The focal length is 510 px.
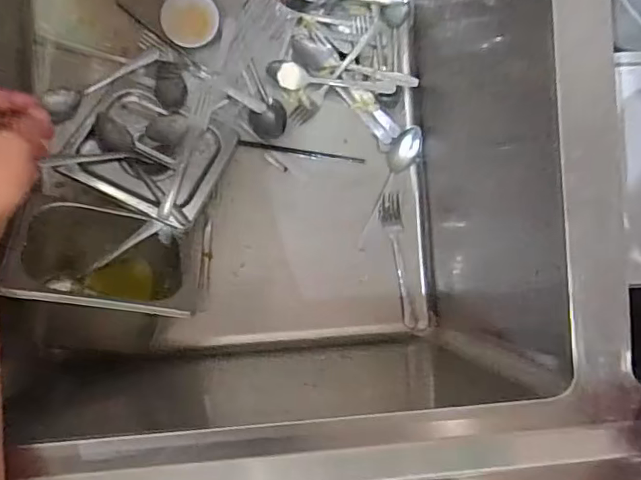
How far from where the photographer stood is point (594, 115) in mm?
421

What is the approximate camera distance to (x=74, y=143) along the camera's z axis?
1.928 ft

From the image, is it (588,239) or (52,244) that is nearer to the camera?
(588,239)

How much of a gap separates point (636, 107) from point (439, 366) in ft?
1.211

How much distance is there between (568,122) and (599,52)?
0.062 meters

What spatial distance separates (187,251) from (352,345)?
24.9cm

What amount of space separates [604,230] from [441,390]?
33.4cm

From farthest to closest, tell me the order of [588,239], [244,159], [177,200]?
[244,159] > [177,200] > [588,239]

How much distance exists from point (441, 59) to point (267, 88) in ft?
0.754

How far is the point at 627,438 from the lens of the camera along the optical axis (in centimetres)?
44.8

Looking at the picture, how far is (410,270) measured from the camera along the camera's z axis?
691 mm

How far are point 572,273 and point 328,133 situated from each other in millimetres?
369

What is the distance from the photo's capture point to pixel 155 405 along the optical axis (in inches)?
22.86

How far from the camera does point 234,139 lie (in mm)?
655

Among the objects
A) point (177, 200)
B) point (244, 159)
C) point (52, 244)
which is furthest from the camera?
point (244, 159)

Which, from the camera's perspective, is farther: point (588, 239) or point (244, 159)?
point (244, 159)

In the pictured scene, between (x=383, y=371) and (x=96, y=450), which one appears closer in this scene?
(x=96, y=450)

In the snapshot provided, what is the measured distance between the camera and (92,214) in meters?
0.570

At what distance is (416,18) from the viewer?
2.263 feet

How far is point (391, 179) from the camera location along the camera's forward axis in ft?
2.266

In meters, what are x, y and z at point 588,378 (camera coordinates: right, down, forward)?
(0.208, 0.108, 0.414)

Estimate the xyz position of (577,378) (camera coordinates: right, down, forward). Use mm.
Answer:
(199, 108, 413)

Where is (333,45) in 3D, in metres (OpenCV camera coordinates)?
(0.016, -0.260, 0.688)
